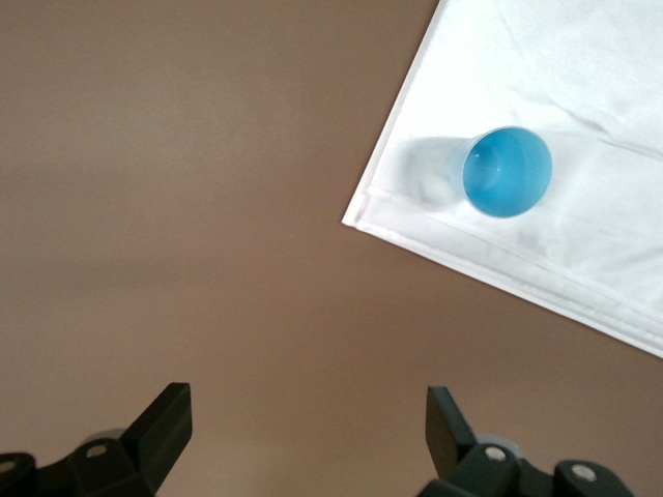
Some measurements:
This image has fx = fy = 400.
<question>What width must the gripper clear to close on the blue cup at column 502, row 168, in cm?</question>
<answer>approximately 8.9 centimetres</answer>
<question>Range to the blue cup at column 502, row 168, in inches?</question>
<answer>approximately 15.8 inches</answer>
